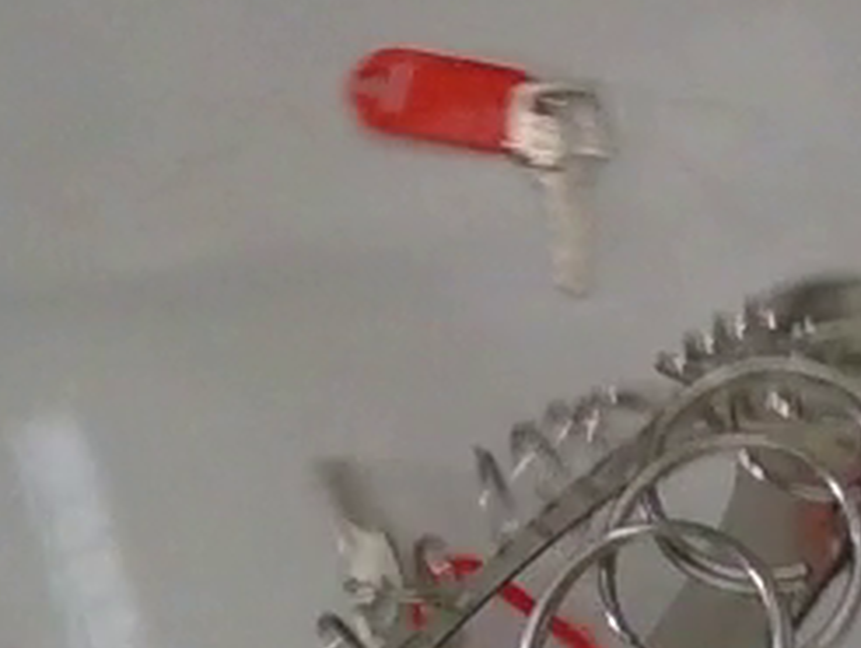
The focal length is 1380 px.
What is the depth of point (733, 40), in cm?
32.5
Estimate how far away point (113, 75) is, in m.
0.349
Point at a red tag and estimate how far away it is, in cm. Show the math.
Position in the image: (411, 92)
Opposite edges: (350, 83), (505, 111)
Size in pixels = √((505 - 350)² + (111 - 83)²) = 158 px
Real size ≈ 3.9 cm
Distance = focal length × real size / size in pixels = 1380 × 3.9 / 158 = 34.1 cm
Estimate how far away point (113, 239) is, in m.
0.337
